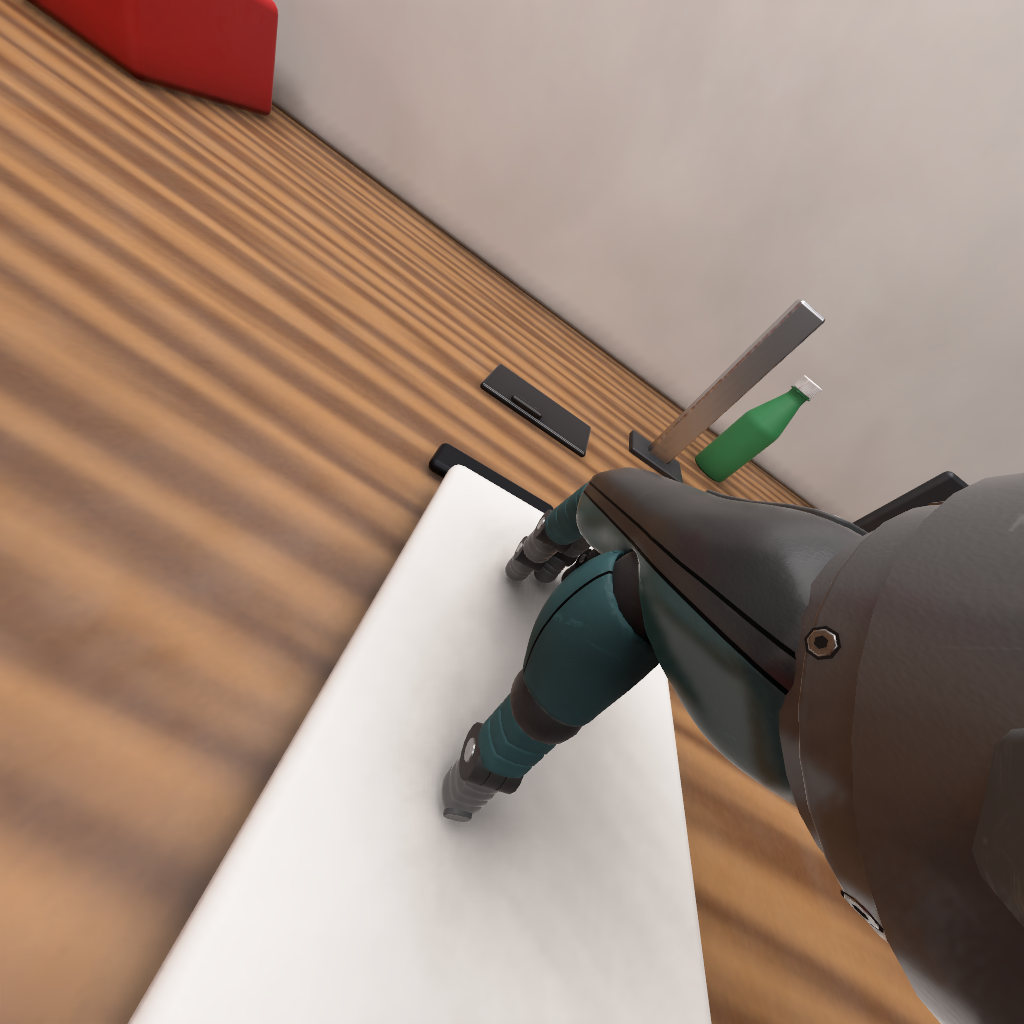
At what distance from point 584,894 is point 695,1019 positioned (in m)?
0.053

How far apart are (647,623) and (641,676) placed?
22 mm

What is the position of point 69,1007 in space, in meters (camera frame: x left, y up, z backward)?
(0.113, -0.126, -0.097)

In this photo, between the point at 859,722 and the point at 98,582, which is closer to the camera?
the point at 859,722

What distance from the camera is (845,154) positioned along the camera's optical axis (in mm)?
531

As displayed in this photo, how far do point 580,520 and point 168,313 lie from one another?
315mm

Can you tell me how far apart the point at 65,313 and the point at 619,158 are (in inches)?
28.14

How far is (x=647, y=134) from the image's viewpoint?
56.8cm

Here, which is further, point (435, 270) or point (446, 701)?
point (435, 270)

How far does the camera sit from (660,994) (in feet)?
0.431

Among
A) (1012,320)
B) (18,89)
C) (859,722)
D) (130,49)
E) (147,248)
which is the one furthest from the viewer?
(1012,320)

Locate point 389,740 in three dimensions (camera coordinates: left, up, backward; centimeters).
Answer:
(4.4, -8.3, -13.7)

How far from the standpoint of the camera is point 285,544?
0.198 meters

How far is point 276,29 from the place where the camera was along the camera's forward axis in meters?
0.543

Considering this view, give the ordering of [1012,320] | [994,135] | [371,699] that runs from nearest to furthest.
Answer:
1. [371,699]
2. [994,135]
3. [1012,320]

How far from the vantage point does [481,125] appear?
0.608 metres

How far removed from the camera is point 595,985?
4.88 inches

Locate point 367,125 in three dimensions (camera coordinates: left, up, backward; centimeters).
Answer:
(24.6, 65.7, -64.3)

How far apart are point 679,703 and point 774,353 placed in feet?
1.281

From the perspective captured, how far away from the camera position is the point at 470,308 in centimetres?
54.3

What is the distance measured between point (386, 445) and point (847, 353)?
815 millimetres

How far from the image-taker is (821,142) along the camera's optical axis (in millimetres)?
530

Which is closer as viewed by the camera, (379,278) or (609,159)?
(379,278)
